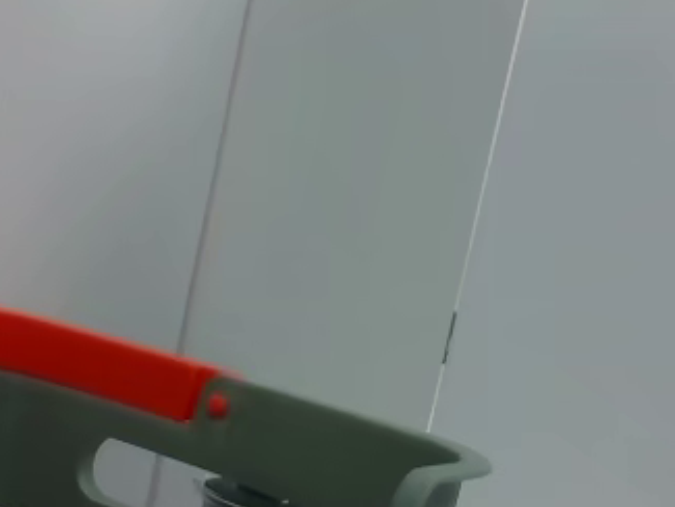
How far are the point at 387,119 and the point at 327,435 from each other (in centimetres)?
42.7

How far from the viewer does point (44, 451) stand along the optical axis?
500 mm

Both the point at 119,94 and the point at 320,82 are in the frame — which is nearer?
the point at 119,94

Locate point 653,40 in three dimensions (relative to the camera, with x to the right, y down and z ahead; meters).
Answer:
(0.228, -0.153, 0.948)

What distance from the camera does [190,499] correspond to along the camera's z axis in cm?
70.4

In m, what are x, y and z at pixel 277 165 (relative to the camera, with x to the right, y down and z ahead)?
(-0.034, -0.050, 0.727)

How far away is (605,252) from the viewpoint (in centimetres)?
95.6

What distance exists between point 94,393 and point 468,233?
557 millimetres

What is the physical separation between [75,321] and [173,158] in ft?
0.330

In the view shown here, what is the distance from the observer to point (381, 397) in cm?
92.9

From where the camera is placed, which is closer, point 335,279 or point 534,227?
point 335,279

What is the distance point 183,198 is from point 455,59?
0.317 m

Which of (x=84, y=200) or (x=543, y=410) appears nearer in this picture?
(x=84, y=200)

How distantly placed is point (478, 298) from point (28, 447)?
1.834 ft

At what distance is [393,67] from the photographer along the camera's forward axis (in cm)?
82.7

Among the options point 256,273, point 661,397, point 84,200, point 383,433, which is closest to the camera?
point 383,433

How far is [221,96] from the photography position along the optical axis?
67.2 cm

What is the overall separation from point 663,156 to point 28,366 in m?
0.574

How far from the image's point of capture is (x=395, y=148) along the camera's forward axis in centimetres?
85.7

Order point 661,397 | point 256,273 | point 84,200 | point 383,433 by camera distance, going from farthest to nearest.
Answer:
point 661,397, point 256,273, point 84,200, point 383,433

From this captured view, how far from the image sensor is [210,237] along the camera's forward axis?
2.247 feet

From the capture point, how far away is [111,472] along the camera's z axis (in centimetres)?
65.2

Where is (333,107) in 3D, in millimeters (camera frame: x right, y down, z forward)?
(-3, -88, 769)
